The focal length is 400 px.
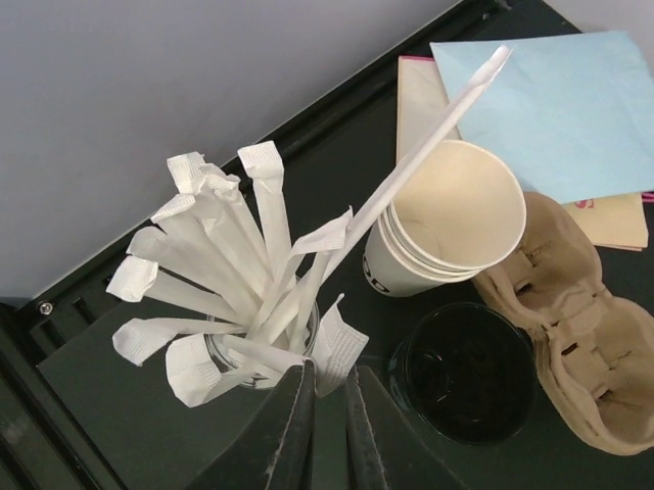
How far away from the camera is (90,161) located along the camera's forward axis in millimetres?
298

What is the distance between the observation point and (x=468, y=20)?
53.4cm

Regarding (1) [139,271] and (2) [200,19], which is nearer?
(1) [139,271]

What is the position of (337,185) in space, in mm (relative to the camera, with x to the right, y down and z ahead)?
(10, -62, 403)

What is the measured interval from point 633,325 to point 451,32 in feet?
1.349

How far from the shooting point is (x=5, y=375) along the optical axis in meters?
0.302

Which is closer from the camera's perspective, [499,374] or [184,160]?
[184,160]

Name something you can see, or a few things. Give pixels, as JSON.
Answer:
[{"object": "straw jar", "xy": [245, 351]}]

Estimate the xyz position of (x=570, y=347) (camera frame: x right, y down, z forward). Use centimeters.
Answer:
(21.2, 8.8, 34.7)

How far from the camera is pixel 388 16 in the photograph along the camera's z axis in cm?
45.4

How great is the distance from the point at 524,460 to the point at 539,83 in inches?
15.17

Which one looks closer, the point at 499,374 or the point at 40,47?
the point at 40,47

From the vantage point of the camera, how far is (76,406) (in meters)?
0.303

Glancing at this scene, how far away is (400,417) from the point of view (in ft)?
0.216

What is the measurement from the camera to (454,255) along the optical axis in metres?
0.322

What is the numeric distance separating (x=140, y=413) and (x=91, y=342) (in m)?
0.070

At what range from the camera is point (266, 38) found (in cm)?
33.7

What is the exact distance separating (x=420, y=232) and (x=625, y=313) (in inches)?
6.99
